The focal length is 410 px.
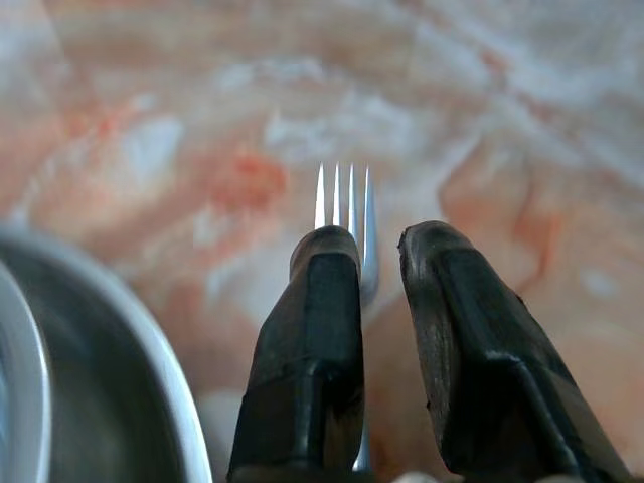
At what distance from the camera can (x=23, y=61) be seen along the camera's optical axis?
0.227 meters

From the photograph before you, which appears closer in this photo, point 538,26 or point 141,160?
point 141,160

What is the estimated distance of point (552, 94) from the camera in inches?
9.62

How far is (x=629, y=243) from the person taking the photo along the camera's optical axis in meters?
0.165

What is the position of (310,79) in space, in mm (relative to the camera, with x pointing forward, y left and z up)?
(233, 7, 92)

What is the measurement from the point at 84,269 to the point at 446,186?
0.142 m

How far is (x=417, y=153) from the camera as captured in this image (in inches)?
7.67

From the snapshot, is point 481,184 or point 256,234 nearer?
point 256,234

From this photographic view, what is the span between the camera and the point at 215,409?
11.2 cm

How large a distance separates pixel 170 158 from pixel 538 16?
0.317m

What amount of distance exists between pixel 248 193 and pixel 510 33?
252mm

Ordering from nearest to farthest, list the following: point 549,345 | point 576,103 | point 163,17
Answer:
1. point 549,345
2. point 576,103
3. point 163,17

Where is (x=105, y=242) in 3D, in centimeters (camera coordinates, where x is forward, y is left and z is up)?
(14.9, 8.0, -0.1)

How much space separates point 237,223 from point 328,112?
0.292ft

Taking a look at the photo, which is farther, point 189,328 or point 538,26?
point 538,26

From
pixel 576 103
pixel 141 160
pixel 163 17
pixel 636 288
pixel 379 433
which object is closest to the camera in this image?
pixel 379 433

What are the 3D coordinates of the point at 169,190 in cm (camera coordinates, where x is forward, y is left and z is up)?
(16.8, 6.3, 2.0)

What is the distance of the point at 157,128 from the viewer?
7.67 inches

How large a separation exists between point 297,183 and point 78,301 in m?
0.096

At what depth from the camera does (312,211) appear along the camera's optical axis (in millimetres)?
165

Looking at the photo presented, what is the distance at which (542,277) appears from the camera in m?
0.150

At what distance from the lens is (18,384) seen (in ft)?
0.222

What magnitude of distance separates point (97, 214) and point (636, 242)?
0.709ft
